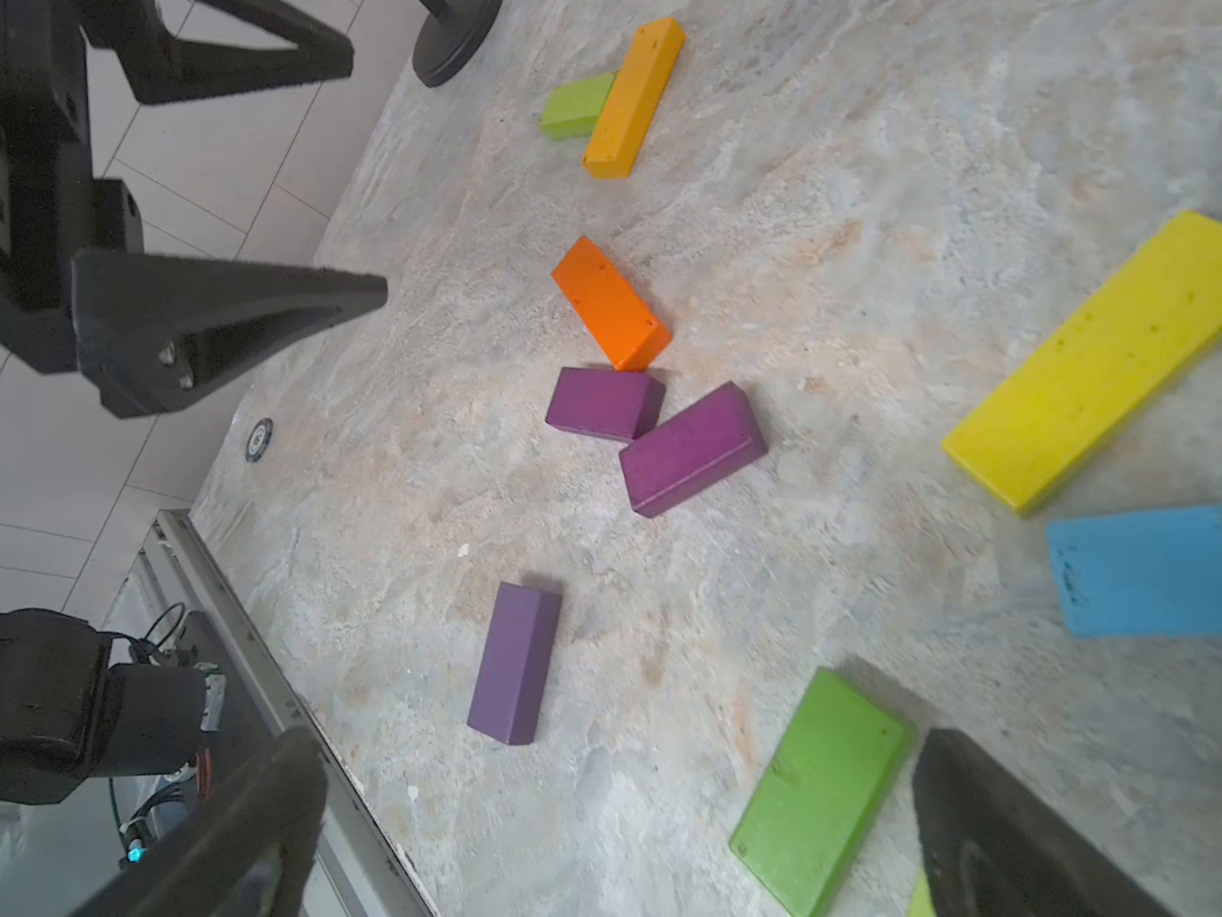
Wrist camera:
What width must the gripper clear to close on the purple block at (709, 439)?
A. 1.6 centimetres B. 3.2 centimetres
B.
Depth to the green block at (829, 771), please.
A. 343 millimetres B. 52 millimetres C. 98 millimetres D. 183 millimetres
D.
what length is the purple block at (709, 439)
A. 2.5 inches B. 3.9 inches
A.
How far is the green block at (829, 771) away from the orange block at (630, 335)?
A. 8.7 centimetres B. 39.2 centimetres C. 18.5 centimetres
C.
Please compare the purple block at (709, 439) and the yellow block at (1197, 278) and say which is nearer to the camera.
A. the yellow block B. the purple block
A.
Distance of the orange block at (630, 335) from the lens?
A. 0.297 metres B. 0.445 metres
A.
